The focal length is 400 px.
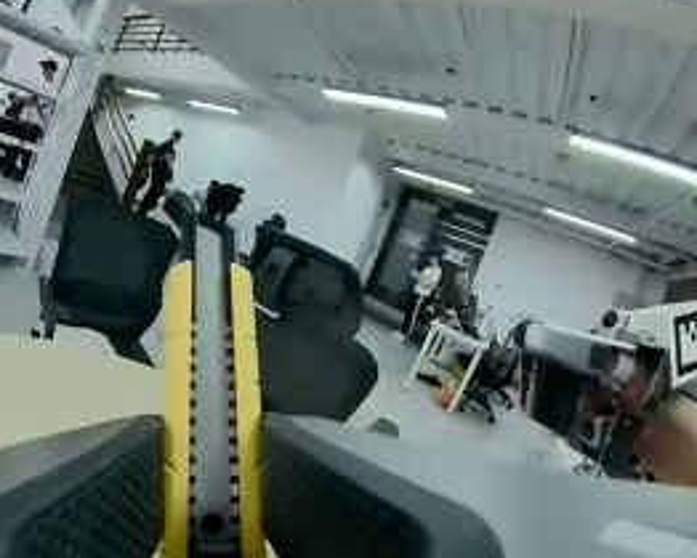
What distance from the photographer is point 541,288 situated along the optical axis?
5.291m

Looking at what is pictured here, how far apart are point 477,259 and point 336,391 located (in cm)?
471.0

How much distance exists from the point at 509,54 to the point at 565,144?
4.046 feet

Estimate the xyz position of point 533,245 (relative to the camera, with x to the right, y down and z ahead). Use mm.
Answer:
(2378, -374, 5282)

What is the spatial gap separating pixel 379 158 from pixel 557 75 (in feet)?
8.216

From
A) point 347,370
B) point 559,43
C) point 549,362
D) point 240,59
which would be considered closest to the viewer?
point 549,362

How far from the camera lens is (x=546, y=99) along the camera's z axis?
3.229 m

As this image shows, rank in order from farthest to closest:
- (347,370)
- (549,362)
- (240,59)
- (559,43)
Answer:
(240,59) → (559,43) → (347,370) → (549,362)

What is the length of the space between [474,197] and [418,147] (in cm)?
96.3

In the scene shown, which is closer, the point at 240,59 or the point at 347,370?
the point at 347,370

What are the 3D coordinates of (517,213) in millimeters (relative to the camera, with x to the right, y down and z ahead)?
(2187, -778, 5265)

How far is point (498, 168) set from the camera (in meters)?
5.070

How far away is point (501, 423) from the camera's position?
4650mm

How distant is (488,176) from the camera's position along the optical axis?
16.565 feet

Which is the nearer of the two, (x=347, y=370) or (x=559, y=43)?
(x=347, y=370)

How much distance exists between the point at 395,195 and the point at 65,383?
5.041m

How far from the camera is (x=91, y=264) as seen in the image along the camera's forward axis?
1319mm

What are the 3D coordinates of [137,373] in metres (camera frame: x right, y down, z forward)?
(-0.456, 0.228, 0.809)

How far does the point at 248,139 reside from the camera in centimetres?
488.6

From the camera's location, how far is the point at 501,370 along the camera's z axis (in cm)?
442.7

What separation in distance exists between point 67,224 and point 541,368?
150.4cm

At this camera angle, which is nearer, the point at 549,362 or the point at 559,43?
the point at 549,362

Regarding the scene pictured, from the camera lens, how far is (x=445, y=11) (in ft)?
8.134
